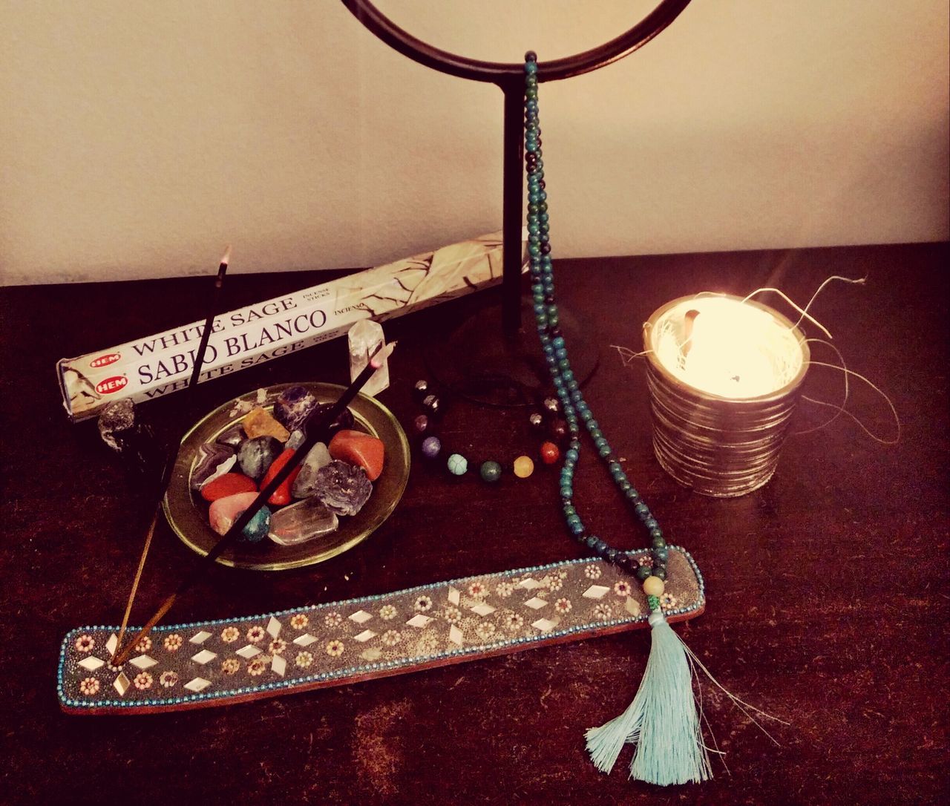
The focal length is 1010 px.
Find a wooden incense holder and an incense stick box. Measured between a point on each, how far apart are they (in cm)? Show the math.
Wooden incense holder: pixel (366, 636), depth ≈ 39.9 cm
Incense stick box: pixel (277, 327), depth ≈ 49.2 cm
Difference in the image plane ≈ 13.9 cm
Depth difference = 49.2 - 39.9 = 9.3 cm
Distance = √(difference in the image plane² + depth difference²) = √(13.9² + 9.3²) = 16.7 cm
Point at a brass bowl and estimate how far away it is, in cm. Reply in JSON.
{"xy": [267, 551], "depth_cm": 41.7}
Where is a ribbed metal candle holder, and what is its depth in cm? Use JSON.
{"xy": [718, 420], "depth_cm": 40.8}
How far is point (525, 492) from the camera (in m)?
0.45
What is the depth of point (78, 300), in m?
0.53
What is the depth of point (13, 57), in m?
0.47
